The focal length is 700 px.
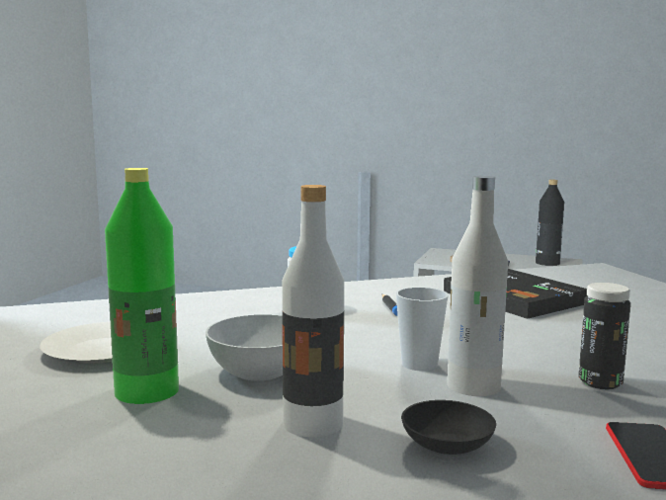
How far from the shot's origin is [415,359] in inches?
41.51

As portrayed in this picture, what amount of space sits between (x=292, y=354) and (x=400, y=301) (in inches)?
10.42

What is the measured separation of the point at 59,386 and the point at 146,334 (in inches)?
7.09

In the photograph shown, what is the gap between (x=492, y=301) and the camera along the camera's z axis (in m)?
0.941

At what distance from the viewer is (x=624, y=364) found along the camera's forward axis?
38.98 inches

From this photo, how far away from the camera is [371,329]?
4.103 feet

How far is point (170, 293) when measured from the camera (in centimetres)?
93.4

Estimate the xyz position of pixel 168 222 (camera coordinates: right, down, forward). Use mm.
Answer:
(-219, -36, 926)

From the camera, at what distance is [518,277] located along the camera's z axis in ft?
4.945

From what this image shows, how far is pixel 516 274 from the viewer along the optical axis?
1534 mm

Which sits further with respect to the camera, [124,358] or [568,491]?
[124,358]

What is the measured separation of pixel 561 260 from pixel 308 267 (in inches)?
80.32

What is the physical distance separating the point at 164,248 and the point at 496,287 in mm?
446

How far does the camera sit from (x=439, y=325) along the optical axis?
1.045 m

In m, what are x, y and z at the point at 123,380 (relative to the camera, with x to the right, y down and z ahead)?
(-0.281, 0.176, 0.933)

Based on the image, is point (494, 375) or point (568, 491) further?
point (494, 375)

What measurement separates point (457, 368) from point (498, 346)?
0.064 metres

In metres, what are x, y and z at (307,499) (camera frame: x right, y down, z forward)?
(-0.026, 0.255, 0.713)

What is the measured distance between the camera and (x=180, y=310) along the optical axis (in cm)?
135.5

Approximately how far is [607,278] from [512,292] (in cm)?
38.7
